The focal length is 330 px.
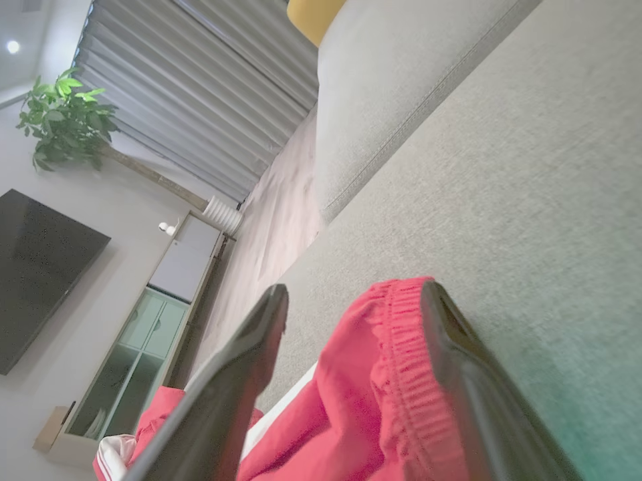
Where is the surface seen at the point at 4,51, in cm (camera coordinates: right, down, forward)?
(-260.1, -155.4, 288.8)

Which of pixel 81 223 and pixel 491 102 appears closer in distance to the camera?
pixel 491 102

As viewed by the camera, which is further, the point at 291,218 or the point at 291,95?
the point at 291,95

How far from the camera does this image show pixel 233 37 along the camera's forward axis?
10.727ft

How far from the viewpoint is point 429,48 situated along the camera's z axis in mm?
491

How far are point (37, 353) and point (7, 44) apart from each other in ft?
8.50

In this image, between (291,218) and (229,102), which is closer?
(291,218)

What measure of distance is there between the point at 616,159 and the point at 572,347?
0.285 ft

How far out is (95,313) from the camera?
236.7 cm

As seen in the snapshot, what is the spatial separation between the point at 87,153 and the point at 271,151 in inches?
67.08

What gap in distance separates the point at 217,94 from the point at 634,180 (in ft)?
12.82

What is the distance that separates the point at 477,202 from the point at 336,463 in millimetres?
158

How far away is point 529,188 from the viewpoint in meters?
0.17

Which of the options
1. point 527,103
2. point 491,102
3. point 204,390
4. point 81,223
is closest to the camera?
point 204,390

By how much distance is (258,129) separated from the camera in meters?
3.74

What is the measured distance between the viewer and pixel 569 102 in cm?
17.5

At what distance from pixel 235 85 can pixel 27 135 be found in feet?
6.00

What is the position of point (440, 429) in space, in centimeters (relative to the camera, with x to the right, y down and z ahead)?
(3.8, 6.0, 9.7)

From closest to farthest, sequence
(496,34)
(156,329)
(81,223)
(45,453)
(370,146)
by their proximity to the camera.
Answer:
(496,34), (370,146), (45,453), (156,329), (81,223)

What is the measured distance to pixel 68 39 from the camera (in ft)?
10.71

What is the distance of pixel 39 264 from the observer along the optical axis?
89.31 inches

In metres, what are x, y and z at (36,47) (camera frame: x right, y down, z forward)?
(-2.604, -1.767, 3.238)

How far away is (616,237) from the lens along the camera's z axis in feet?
0.39
